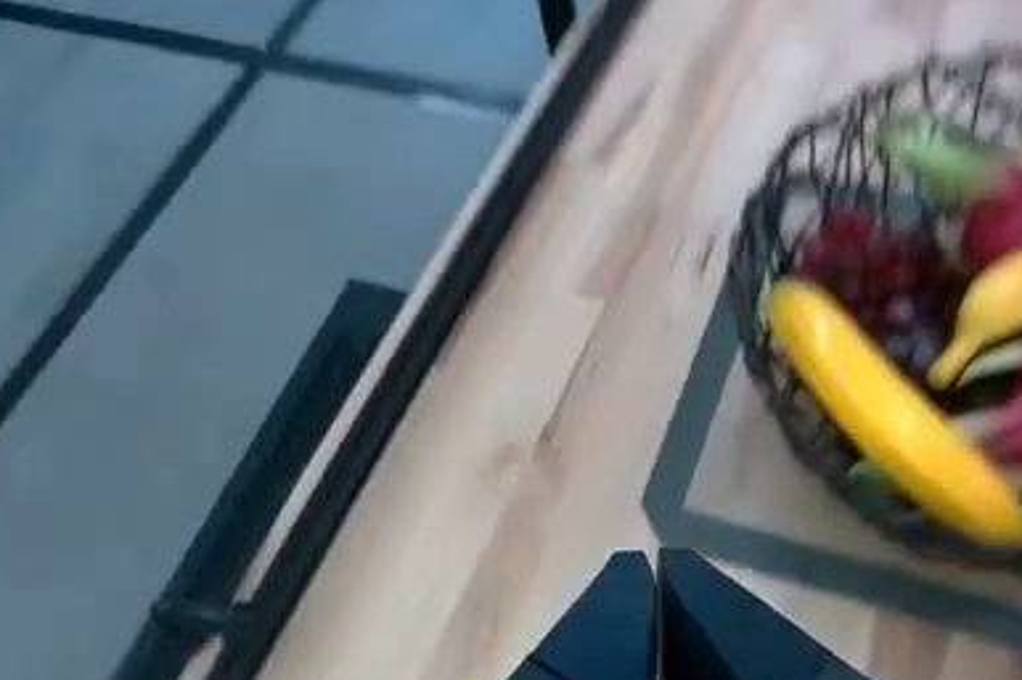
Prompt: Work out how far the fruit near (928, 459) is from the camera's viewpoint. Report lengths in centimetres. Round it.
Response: 40 centimetres

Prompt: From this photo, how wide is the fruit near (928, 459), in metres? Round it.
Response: 0.04 metres

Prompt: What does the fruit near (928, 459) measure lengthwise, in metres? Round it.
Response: 0.18 metres

